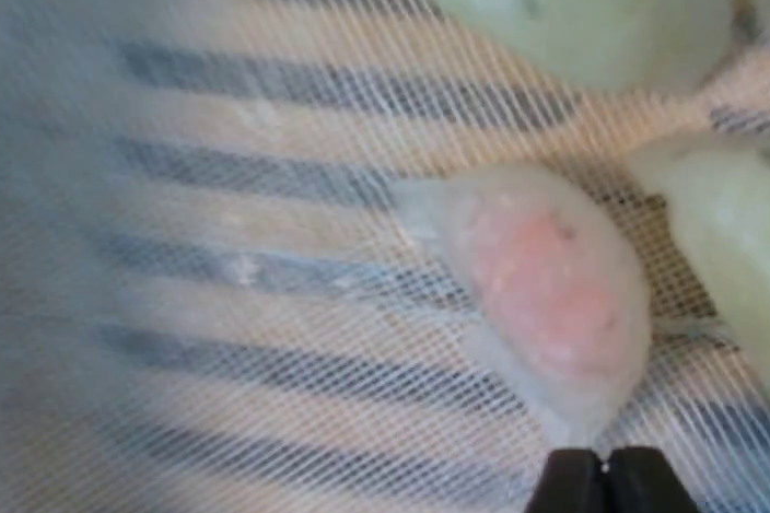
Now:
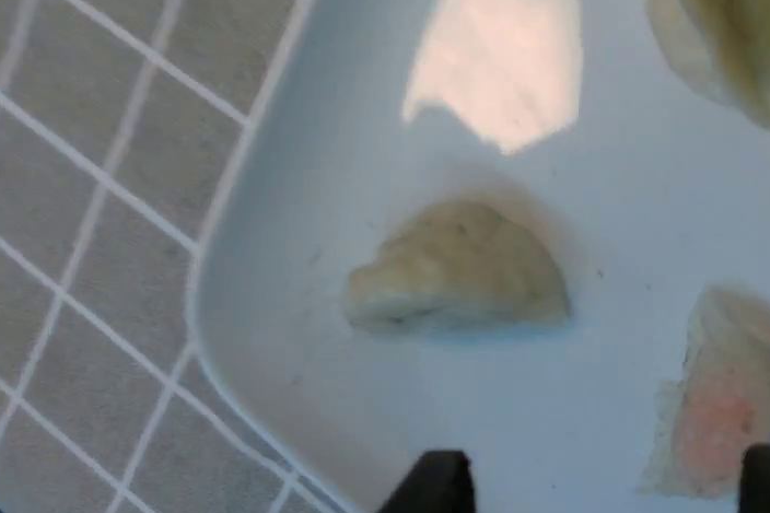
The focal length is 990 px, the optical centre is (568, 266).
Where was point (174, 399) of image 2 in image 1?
out of view
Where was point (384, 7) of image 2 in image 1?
out of view
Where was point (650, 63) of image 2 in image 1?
out of view
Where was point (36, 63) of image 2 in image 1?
out of view
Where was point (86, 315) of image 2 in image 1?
out of view
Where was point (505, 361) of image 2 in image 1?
out of view
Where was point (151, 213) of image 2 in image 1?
out of view
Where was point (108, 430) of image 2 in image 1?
out of view
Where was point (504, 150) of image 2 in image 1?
out of view
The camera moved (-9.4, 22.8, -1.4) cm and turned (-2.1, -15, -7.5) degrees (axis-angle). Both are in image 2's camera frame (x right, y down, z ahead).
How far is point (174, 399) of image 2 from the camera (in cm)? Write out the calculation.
In image 1: out of view, so can't triangulate
Depth ≈ 29.3 cm
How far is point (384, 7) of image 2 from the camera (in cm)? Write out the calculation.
In image 1: out of view, so can't triangulate
Depth ≈ 24.5 cm
